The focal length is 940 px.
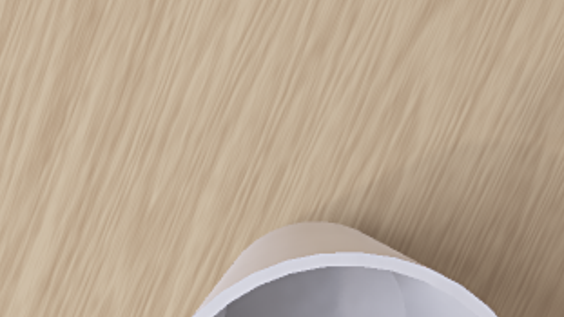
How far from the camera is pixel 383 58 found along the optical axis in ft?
0.961

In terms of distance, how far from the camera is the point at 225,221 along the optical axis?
0.980ft

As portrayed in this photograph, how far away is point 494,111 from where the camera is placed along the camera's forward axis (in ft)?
0.972

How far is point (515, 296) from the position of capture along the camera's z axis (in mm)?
306

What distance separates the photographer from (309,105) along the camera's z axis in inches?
11.58

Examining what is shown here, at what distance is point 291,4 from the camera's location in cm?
28.9

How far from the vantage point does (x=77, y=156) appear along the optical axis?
11.57 inches
